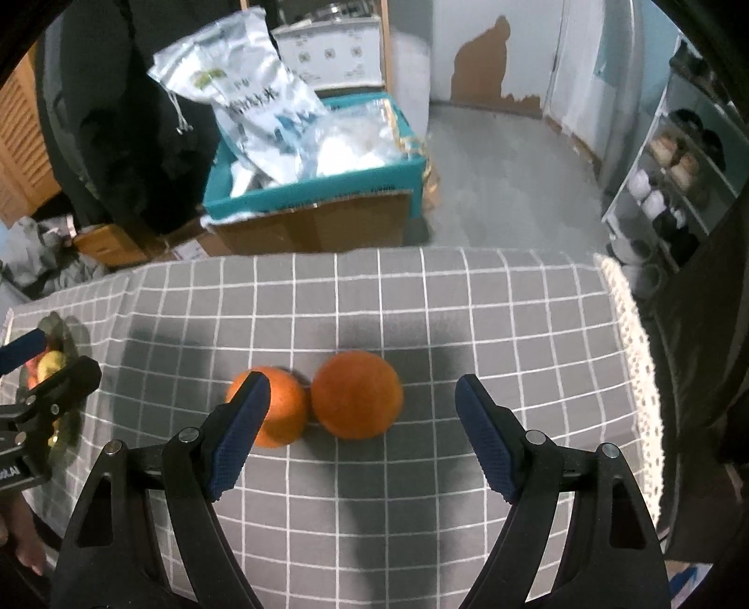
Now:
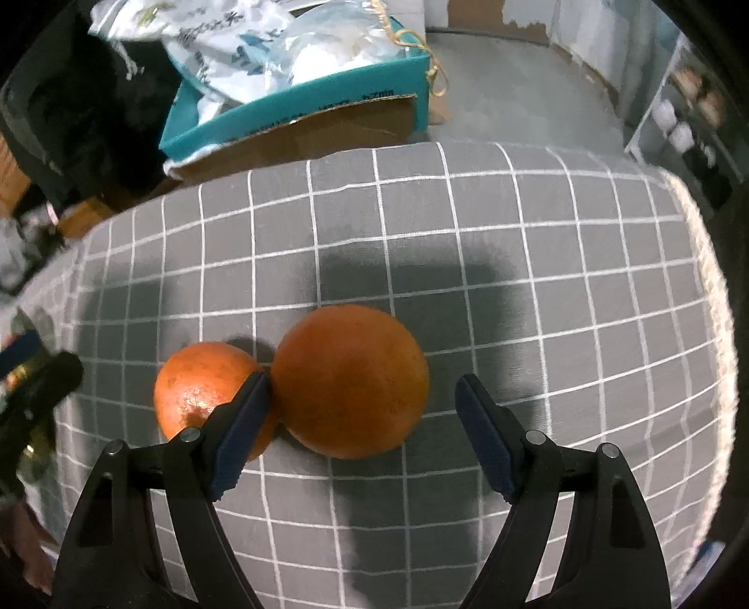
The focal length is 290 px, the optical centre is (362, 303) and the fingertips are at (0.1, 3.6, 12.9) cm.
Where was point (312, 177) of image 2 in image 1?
[337, 267]
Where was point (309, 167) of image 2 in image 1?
[336, 259]
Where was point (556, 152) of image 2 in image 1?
[504, 253]
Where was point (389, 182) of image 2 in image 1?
[386, 277]
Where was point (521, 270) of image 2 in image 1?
[467, 335]
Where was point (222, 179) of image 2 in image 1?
[272, 257]
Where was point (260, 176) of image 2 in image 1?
[300, 260]
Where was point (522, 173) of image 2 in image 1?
[474, 272]
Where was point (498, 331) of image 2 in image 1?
[449, 373]
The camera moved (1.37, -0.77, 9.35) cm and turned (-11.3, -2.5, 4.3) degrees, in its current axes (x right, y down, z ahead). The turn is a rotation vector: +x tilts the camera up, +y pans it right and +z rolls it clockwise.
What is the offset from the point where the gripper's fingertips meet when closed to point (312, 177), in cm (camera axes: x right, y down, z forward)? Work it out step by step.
In image 1: (337, 267)
Lens distortion: too large to triangulate
Estimated depth ≈ 15.8 cm
Right of the camera ≈ -2.9 cm
Down from the camera ≈ -7.4 cm
Offset = (right, down, depth) - fingertips = (-2.9, -7.4, 15.8) - (0.1, 3.6, 12.9) = (-3.0, -11.0, 2.9) cm
Between the fingers? no
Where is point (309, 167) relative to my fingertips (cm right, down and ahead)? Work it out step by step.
In image 1: (336, 259)
Lens distortion: too large to triangulate
Estimated depth ≈ 15.8 cm
Right of the camera ≈ -3.2 cm
Down from the camera ≈ -8.2 cm
Offset = (right, down, depth) - fingertips = (-3.2, -8.2, 15.8) - (0.1, 3.6, 12.9) = (-3.3, -11.8, 2.9) cm
Between the fingers? no
